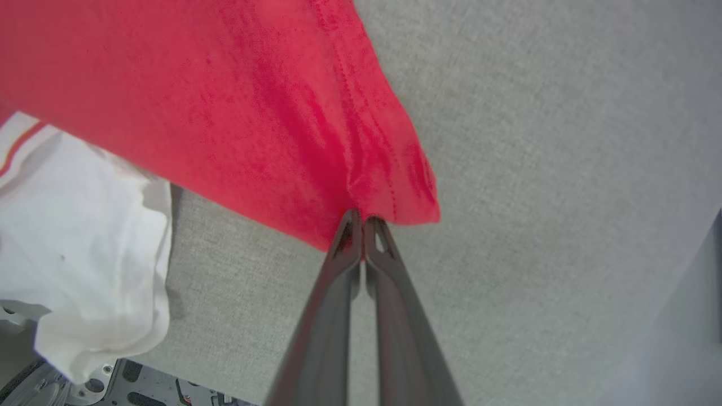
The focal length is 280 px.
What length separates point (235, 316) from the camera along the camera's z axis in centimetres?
15.4

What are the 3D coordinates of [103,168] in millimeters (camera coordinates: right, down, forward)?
(-117, -14, 123)

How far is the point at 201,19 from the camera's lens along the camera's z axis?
11.4cm

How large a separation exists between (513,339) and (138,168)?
233mm

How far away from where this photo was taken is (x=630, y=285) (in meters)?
0.178

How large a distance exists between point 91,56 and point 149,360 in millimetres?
167

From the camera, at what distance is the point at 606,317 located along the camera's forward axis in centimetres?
18.1

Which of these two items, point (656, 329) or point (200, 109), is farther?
point (656, 329)

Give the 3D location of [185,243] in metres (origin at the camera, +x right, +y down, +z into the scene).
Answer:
(-0.089, 0.023, 0.140)

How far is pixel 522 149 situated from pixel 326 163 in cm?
10.4

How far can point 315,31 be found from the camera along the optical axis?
0.120 metres

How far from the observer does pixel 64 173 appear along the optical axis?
4.75 inches

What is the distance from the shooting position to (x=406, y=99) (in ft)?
0.442

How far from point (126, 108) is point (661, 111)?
0.939 ft

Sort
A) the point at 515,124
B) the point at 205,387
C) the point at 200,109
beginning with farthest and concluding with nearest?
the point at 205,387, the point at 515,124, the point at 200,109

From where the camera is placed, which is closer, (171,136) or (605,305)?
(171,136)

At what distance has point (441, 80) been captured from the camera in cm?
13.5

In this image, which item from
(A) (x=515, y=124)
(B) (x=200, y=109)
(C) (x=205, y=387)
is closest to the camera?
(B) (x=200, y=109)

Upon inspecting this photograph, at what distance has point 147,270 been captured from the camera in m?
0.136

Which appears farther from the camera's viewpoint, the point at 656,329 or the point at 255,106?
the point at 656,329

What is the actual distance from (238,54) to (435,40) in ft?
0.298

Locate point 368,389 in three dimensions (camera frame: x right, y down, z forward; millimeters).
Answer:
(6, 122, 174)
